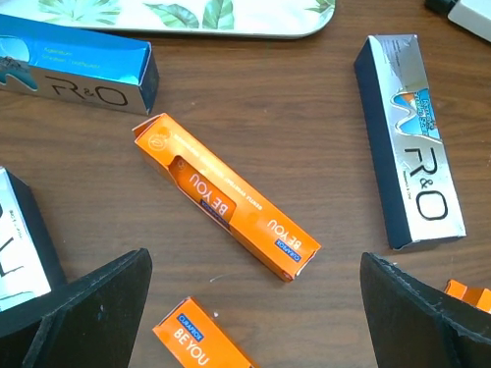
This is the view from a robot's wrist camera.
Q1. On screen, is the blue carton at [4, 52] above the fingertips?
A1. yes

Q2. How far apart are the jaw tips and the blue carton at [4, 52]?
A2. 27.1 cm

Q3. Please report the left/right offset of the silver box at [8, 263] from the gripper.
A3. 16.6 cm left

